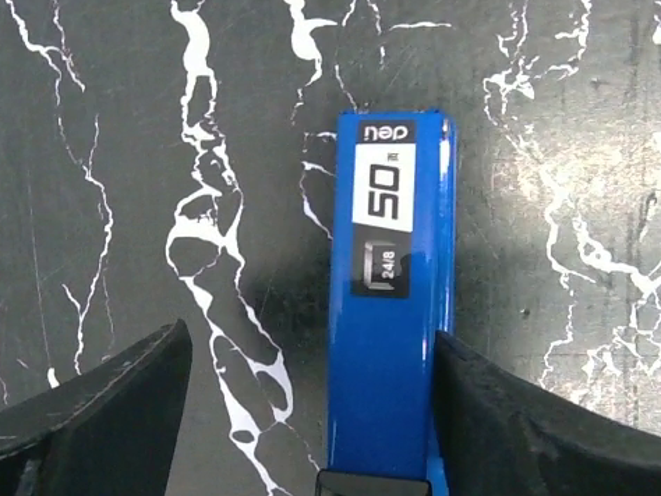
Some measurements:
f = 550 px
Estimate depth: the spot at pixel (18, 80). (Unit: cm)
Answer: 17.7
What's the camera's distance to the spot at pixel (568, 279) (cm)?
Answer: 15.1
Hey, which is nearer the camera, the spot at pixel (456, 389) or the spot at pixel (614, 277)?
Answer: spot at pixel (456, 389)
If you stretched a string from the spot at pixel (297, 230) straight to the spot at pixel (18, 80), how long would it be (cm)?
Answer: 10.6
